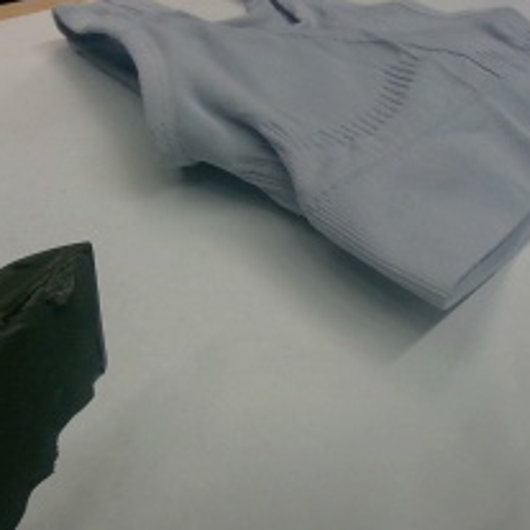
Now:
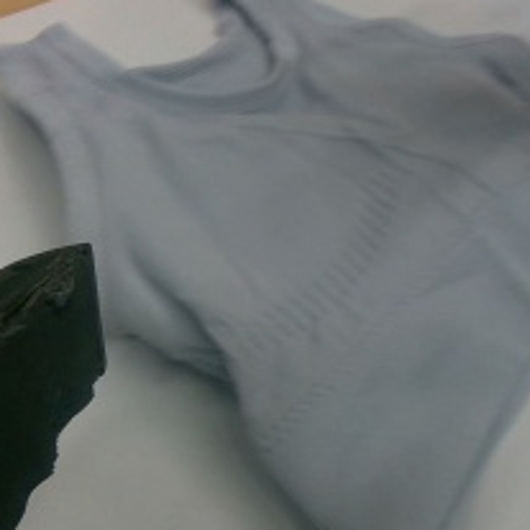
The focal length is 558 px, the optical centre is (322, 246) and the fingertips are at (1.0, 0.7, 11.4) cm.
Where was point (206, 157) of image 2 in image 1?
[251, 47]
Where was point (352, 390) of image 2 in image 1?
[387, 180]
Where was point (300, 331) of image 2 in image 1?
[341, 143]
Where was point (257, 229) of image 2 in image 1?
[298, 90]
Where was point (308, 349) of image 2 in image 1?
[349, 152]
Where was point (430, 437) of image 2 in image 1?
[457, 220]
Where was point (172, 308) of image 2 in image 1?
[231, 125]
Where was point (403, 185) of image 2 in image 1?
[420, 67]
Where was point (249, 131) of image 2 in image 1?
[287, 37]
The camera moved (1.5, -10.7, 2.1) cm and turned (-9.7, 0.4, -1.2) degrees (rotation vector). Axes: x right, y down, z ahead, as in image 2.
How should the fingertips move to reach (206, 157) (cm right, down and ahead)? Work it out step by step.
Match in image 1: (251, 47)
Lens distortion: small
Corrected for the turn = (251, 47) rotated by (9.7, -0.4, 1.2) degrees = (247, -69)
Shift in y = -69 − 157 = -226 px
Pixels from centre = -69 − 246 = -315 px
Depth = (focal length × move down − pixels from centre × move ahead) ÷ shift = (558 × (-10.7) − (-315) × 2.1) ÷ (-226) = (-5970.6 − (-661.5)) ÷ (-226) = -5309.1 ÷ (-226) = 23.5 cm
Right of the camera = (x − centre x) × depth ÷ focal length = (206 − 322) × 23.5 ÷ 558 = -4.9 cm
Down from the camera = (y − centre y) × depth ÷ focal length = (157 − 246) × 23.5 ÷ 558 = -3.7 cm
From the fingertips = (right, down, depth) − fingertips = (-4.9, -3.7, 23.5) − (1.0, 0.7, 11.4) = (-5.9, -4.4, 12.1) cm
Is that point where the fingertips would close? no
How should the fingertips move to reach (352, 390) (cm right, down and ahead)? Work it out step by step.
Match in image 1: (387, 180)
Lens distortion: small
Corrected for the turn = (387, 180) rotated by (9.7, -0.4, 1.2) degrees = (388, 83)
Shift in y = 83 − 390 = -307 px
Pixels from centre = 83 − 246 = -163 px
Depth = (focal length × move down − pixels from centre × move ahead) ÷ shift = (558 × (-10.7) − (-163) × 2.1) ÷ (-307) = (-5970.6 − (-342.3)) ÷ (-307) = -5628.3 ÷ (-307) = 18.3 cm
Right of the camera = (x − centre x) × depth ÷ focal length = (352 − 322) × 18.3 ÷ 558 = 1.0 cm
Down from the camera = (y − centre y) × depth ÷ focal length = (390 − 246) × 18.3 ÷ 558 = 4.7 cm
From the fingertips = (right, down, depth) − fingertips = (1.0, 4.7, 18.3) − (1.0, 0.7, 11.4) = (0.0, 4.0, 6.9) cm
Is that point where the fingertips would close? no
